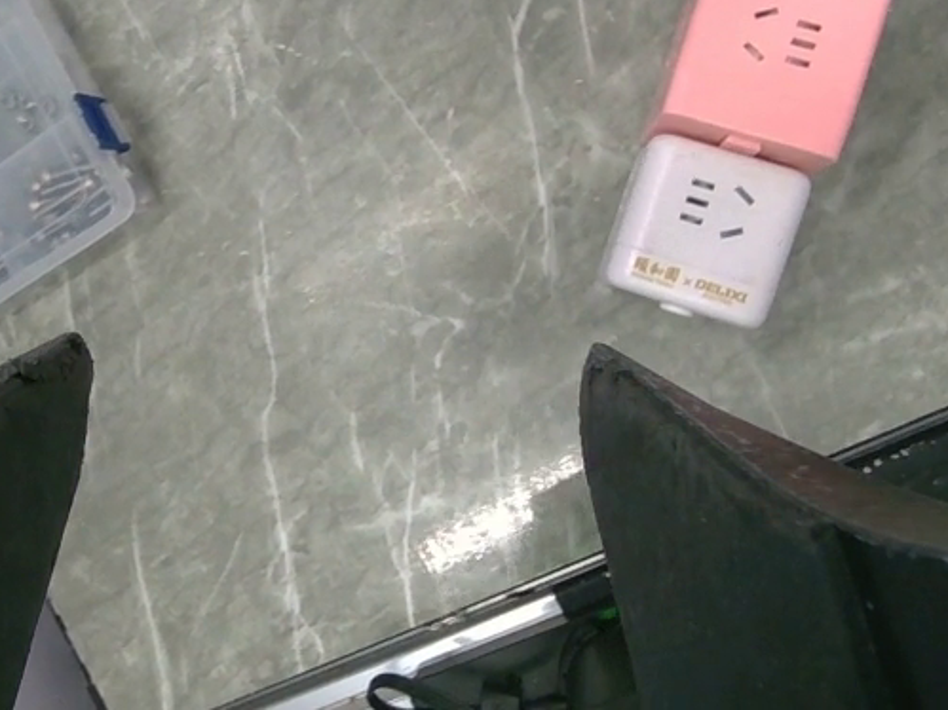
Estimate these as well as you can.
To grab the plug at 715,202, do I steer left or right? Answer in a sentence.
The side of the gripper that the plug at 715,202 is on is the right.
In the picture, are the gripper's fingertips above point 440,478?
Yes.
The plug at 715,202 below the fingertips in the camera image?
No.
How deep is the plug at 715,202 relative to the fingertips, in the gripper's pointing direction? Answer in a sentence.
The approach-axis offset between the TCP and the plug at 715,202 is 116 mm.
